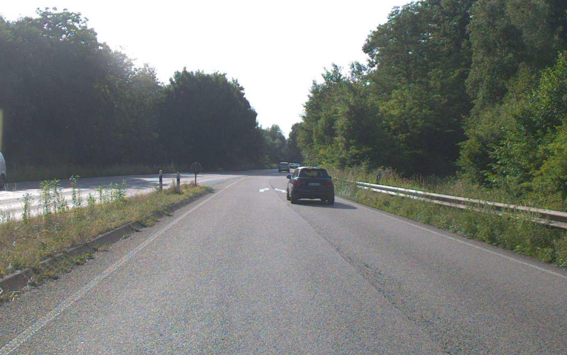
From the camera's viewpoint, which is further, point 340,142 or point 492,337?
point 340,142

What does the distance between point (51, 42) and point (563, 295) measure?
61374 millimetres

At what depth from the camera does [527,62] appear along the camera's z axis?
47.5m

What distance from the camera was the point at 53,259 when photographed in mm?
9395

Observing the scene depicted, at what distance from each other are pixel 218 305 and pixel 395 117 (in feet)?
201

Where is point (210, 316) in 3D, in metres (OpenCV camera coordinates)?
(-0.75, 1.37, 6.84)

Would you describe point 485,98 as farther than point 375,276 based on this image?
Yes

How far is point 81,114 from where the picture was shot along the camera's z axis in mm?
58243

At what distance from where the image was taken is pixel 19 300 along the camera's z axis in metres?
7.27

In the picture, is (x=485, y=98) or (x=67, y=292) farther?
(x=485, y=98)

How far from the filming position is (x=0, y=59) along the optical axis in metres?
47.7

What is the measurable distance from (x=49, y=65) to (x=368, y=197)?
38.6 metres

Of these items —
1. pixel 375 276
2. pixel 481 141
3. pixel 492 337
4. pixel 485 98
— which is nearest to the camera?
pixel 492 337

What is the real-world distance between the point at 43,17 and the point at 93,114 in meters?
9.47

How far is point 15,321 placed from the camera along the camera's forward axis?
20.8 ft

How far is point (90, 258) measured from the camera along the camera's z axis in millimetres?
10429

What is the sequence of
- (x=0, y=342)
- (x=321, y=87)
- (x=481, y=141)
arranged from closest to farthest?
(x=0, y=342) < (x=481, y=141) < (x=321, y=87)

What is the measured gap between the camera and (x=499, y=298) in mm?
8290

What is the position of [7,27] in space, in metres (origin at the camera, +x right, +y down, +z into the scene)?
(-22.74, -11.77, 53.51)

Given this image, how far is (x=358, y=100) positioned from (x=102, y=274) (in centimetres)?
4610

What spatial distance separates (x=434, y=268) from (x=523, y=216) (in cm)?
328

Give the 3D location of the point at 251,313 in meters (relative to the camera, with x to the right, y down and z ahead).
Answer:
(-0.34, 1.37, 7.03)

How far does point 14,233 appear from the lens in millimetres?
10719
